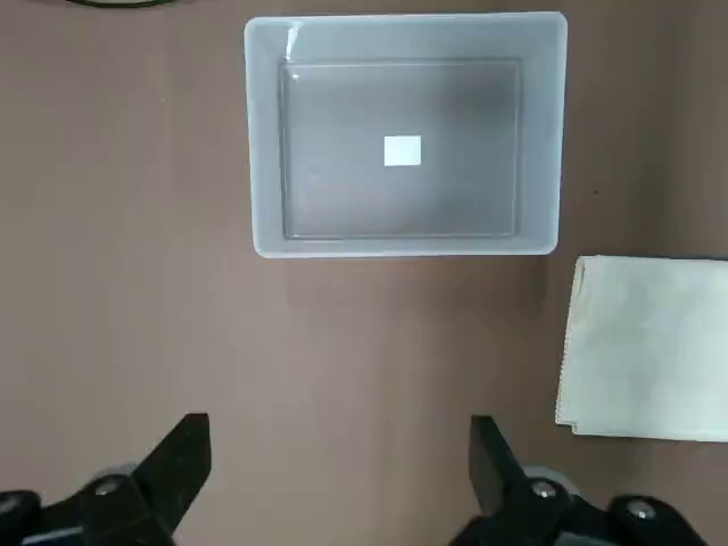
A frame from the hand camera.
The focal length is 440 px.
[request] what depth is the spot at (118, 412) at
Reply in plain English.
[reply] I'd say 606mm.
[request] camera to the spot at (402, 306) distance pls
Reply in plain English.
[reply] 580mm from the camera.
[request] dist the spot at (633, 460) to the spot at (129, 115)? Reply in plain English.
[reply] Straight line: 808mm.
[request] Estimate the distance from the camera to the spot at (35, 242). Reply in plain English.
[reply] 574mm.
[request] Say whether the spot at (93, 142) is located less than 1000mm from the camera that shot this.
[reply] yes
